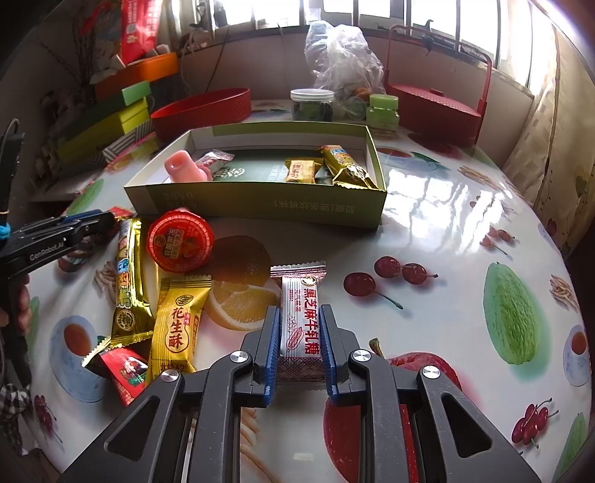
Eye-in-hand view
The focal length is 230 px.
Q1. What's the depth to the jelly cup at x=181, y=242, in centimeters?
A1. 14.2

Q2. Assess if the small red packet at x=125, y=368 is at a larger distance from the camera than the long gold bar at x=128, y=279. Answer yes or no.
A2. no

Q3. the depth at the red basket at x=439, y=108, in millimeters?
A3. 285

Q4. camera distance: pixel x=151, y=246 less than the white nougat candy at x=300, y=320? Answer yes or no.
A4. no

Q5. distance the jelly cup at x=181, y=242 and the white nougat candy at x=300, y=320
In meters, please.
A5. 0.095

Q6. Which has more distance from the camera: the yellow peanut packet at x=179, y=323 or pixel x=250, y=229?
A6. pixel x=250, y=229

